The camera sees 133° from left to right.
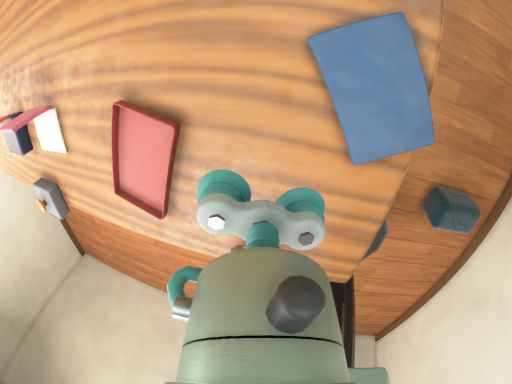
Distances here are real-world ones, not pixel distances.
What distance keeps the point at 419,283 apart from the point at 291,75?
2154mm

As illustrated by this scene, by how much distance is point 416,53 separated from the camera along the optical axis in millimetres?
175

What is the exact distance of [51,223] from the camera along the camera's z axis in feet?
7.39

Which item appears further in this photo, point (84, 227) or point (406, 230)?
point (84, 227)

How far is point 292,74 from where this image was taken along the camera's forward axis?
9.74 inches

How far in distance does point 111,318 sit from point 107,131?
308.0cm

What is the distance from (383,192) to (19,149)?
1.03m

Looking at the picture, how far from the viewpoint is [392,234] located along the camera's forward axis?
1.29m

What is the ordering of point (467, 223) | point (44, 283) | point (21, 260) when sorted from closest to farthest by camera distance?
point (467, 223), point (21, 260), point (44, 283)

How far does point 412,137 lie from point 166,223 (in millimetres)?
496

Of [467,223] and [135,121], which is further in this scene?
[467,223]

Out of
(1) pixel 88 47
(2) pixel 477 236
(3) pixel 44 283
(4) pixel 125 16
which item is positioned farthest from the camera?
(3) pixel 44 283

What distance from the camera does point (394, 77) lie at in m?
0.20

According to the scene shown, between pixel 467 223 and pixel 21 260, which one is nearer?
pixel 467 223

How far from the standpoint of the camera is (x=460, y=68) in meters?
0.64

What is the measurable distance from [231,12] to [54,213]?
0.84 m

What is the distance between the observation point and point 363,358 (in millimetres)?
1984

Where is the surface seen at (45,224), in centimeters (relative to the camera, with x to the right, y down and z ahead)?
(-306.0, 47.3, 213.8)

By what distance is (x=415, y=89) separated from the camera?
0.20 meters

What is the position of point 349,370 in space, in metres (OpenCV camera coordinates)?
(0.262, 0.501, 0.435)

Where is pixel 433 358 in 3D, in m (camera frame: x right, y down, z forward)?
(1.529, 1.434, 1.055)

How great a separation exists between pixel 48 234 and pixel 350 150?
12.473 ft

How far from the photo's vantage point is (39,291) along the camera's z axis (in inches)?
75.89
